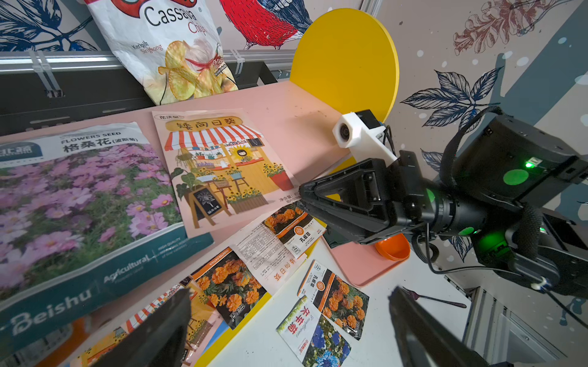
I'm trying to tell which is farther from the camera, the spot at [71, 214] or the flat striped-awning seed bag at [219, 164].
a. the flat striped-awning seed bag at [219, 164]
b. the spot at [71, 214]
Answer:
a. the flat striped-awning seed bag at [219, 164]
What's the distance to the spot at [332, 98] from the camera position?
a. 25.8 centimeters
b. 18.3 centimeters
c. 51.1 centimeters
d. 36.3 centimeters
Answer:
d. 36.3 centimeters
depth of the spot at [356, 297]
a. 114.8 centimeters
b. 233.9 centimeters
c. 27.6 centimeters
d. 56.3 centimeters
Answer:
d. 56.3 centimeters
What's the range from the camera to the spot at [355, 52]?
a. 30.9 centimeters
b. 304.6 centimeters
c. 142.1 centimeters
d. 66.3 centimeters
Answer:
a. 30.9 centimeters
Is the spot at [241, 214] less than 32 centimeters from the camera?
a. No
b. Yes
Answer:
b. Yes
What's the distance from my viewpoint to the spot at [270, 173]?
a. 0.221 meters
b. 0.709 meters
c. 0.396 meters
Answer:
a. 0.221 meters
